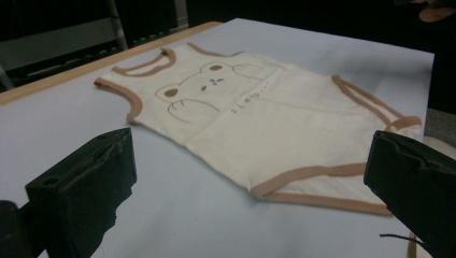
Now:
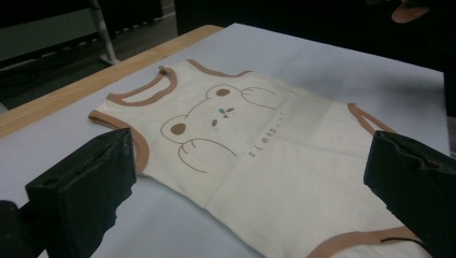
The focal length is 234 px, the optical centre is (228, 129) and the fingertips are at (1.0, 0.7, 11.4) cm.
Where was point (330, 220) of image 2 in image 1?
[297, 157]
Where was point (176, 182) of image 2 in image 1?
[163, 127]
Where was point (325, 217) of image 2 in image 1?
[292, 155]
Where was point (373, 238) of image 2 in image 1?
[335, 170]
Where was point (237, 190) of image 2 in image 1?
[215, 134]
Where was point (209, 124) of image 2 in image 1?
[198, 89]
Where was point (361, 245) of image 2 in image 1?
[323, 175]
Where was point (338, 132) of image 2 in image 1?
[318, 96]
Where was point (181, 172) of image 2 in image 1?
[167, 121]
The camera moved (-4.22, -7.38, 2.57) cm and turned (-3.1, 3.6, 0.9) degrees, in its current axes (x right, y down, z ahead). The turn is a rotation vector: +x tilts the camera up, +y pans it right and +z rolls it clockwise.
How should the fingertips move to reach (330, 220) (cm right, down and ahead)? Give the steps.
In image 1: (297, 157)
Lens distortion: small
Corrected for the turn = (297, 157) rotated by (3.1, -3.6, -0.9) degrees = (281, 143)
Disparity in y = 143 - 220 = -77 px
Pixels from centre = 143 - 129 = 14 px
Depth = (focal length * move down - pixels from centre * move ahead) / disparity = (234 * (-7.38) - 14 * 2.57) / (-77) = (-1726.92 - 35.98) / (-77) = -1762.9 / (-77) = 22.9 cm
Right of the camera: about 10.2 cm
Down from the camera: about 9.1 cm
From the fingertips = (right, down, depth) - fingertips = (10.2, 9.1, 22.9) - (1.0, 0.7, 11.4) = (9.2, 8.4, 11.5) cm
If I closed now, would that point be between the fingertips? no
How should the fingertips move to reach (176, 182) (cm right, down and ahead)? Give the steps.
In image 1: (163, 127)
Lens distortion: small
Corrected for the turn = (163, 127) rotated by (3.1, -3.6, -0.9) degrees = (147, 115)
Disparity in y = 115 - 182 = -67 px
Pixels from centre = 115 - 129 = -14 px
Depth = (focal length * move down - pixels from centre * move ahead) / disparity = (234 * (-7.38) - (-14) * 2.57) / (-67) = (-1726.92 - (-35.98)) / (-67) = -1690.94 / (-67) = 25.2 cm
Right of the camera = (x - centre x) * depth / focal length = (176 - 228) * 25.2 / 234 = -5.6 cm
Down from the camera = (y - centre y) * depth / focal length = (182 - 129) * 25.2 / 234 = 5.7 cm
From the fingertips = (right, down, depth) - fingertips = (-5.6, 5.7, 25.2) - (1.0, 0.7, 11.4) = (-6.6, 5.0, 13.8) cm
If I closed now, would that point be between the fingertips? no
